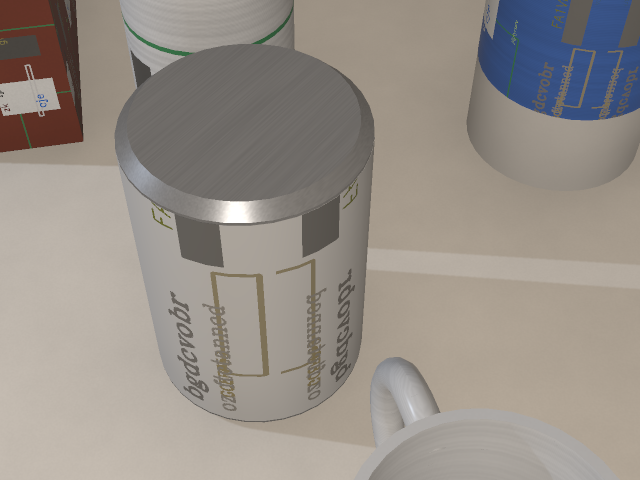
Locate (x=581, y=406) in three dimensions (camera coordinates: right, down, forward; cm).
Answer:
(9.2, 5.8, 33.3)

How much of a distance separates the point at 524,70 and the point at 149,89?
0.158 meters

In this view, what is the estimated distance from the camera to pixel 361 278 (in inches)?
11.97

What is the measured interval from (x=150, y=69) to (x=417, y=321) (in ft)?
0.439

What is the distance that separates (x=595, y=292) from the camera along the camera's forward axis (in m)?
0.366

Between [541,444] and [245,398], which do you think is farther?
[245,398]

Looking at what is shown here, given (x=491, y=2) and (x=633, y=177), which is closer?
(x=491, y=2)

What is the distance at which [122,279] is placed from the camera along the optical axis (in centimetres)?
37.0

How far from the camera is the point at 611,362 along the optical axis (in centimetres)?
34.5

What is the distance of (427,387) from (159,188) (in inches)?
3.48

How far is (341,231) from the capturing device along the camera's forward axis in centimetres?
26.8

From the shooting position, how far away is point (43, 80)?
1.281ft

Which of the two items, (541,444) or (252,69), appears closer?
(541,444)

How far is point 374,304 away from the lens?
0.362 m

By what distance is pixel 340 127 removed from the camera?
265mm

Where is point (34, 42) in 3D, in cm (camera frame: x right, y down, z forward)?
(-11.3, -7.8, 37.6)

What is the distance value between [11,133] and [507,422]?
266 millimetres
